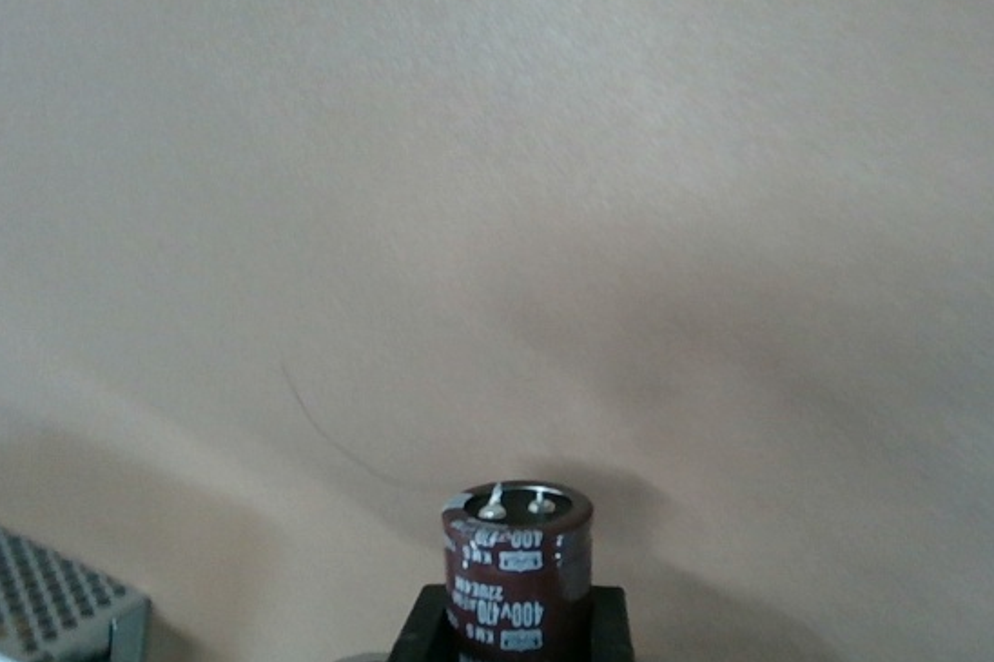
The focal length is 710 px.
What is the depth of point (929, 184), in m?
0.143
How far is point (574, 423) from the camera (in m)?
0.174
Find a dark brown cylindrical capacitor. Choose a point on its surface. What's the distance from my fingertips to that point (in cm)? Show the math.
Where the fingertips would meet: pixel (520, 650), depth ≈ 16.4 cm
Dark brown cylindrical capacitor: pixel (516, 532), depth ≈ 13.2 cm
Ahead = object depth - fingertip depth = 13.2 - 16.4 = -3.2 cm
Right of the fingertips ≈ 0.1 cm
Down from the fingertips ≈ -3.5 cm
Distance = √(ahead² + right² + down²) = √((-3.2)² + 0.1² + (-3.5)²) = 4.7 cm
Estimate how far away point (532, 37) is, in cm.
15.4
